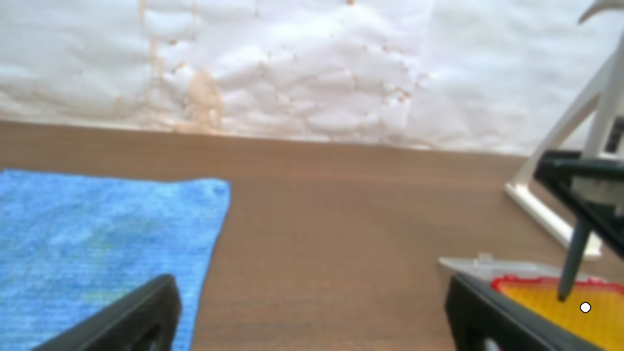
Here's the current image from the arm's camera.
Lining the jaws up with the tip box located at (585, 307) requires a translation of 0.222m to the right and 0.136m down.
